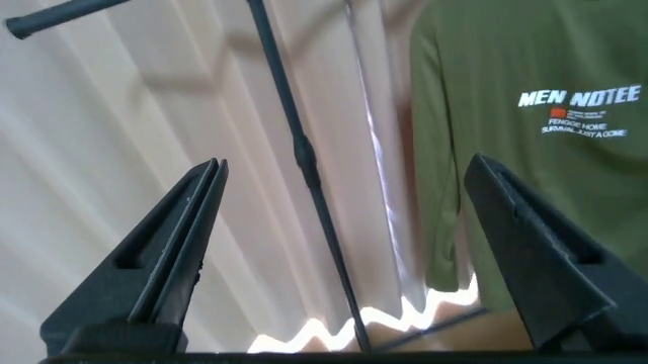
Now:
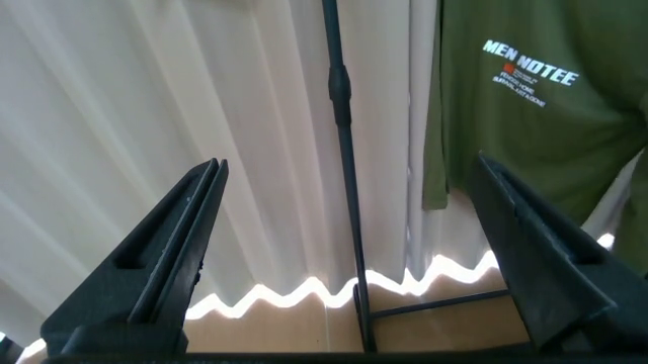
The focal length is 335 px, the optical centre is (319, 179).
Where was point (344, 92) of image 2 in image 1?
[309, 158]
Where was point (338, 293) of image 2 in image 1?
[338, 333]
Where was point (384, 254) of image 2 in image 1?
[379, 291]
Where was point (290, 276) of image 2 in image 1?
[290, 322]
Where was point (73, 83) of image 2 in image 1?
[60, 177]
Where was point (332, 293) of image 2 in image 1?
[333, 334]
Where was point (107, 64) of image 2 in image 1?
[91, 155]
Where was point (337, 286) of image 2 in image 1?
[337, 327]
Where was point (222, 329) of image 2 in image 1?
out of view
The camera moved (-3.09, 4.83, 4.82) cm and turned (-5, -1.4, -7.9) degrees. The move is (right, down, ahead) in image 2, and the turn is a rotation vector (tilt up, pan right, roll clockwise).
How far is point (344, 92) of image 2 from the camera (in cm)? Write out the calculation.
In image 1: (309, 158)
Lens distortion: small
With the camera's turn undone = (309, 158) rotated by (5, 1.4, 7.9) degrees = (322, 128)
Shift in y = 128 - 92 = 36 px
Pixels from centre = 128 - 179 = -51 px
Depth = (focal length × move down - pixels from centre × move ahead) / shift = (335 × 4.83 - (-51) × 4.82) / 36 = (1618.05 - (-245.82)) / 36 = 1863.87 / 36 = 51.8 cm
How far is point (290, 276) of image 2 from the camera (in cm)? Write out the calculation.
In image 1: (290, 322)
Lens distortion: small
With the camera's turn undone = (290, 322) rotated by (5, 1.4, 7.9) degrees = (282, 284)
Shift in x = 282 - 290 = -8 px, too small to triangulate
Estimated depth ≈ 110.9 cm
